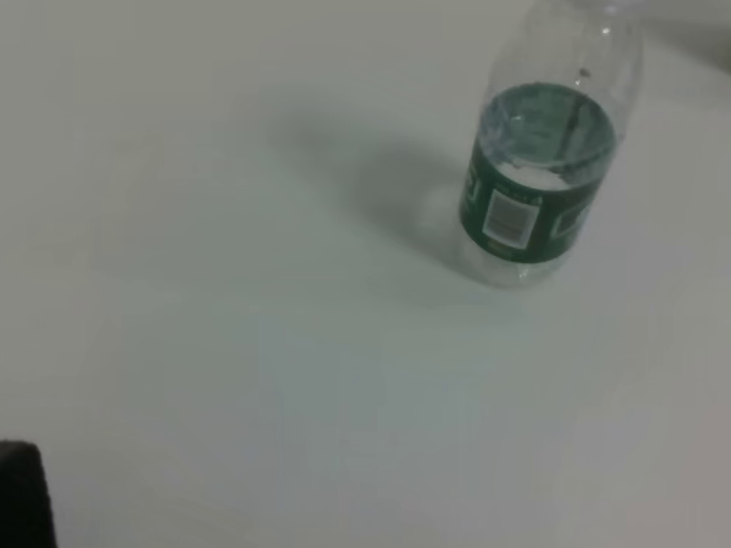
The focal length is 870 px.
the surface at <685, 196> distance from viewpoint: 45.8 cm
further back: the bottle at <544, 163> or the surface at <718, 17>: the surface at <718, 17>
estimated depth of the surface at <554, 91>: 33.3 cm
